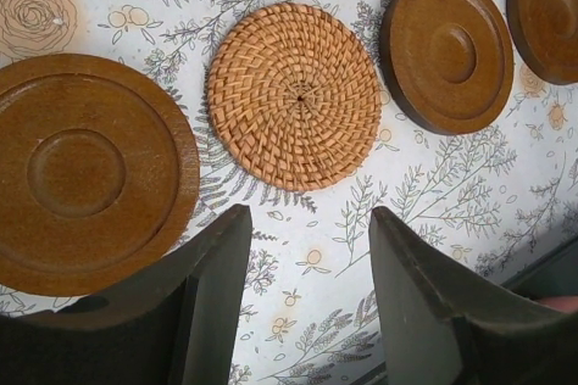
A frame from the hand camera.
How wide is the round woven rattan disc at column 294, row 87 from the gripper's point of view?
Options: 2.1in | 4.1in
4.1in
